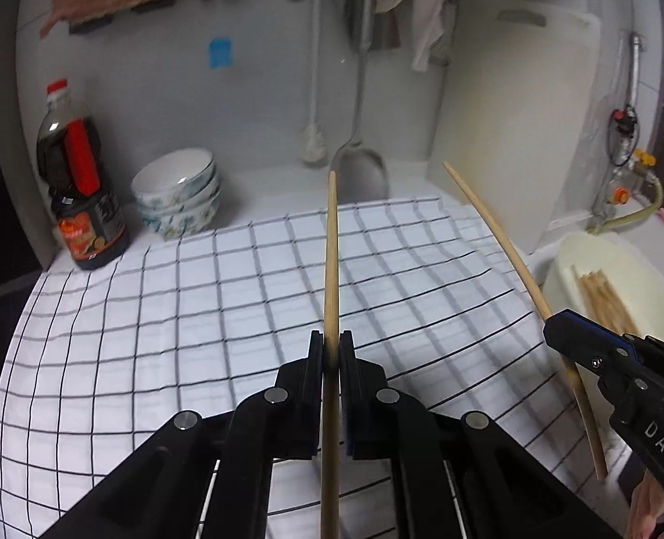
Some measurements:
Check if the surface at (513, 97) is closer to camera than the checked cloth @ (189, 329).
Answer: no
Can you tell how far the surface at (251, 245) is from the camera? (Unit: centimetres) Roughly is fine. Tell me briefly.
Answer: The surface at (251, 245) is at a depth of 34 centimetres.
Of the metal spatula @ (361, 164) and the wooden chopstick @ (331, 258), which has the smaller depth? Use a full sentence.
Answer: Looking at the metal spatula @ (361, 164) and the wooden chopstick @ (331, 258), the camera sits closer to the wooden chopstick.
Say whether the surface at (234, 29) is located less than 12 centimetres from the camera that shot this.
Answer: no
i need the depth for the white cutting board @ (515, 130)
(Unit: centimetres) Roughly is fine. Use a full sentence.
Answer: The camera sees the white cutting board @ (515, 130) at a depth of 34 centimetres.
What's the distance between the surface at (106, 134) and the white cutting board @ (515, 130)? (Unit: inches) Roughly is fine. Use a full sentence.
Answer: The 3D distance between the surface at (106, 134) and the white cutting board @ (515, 130) comes to 24 inches.
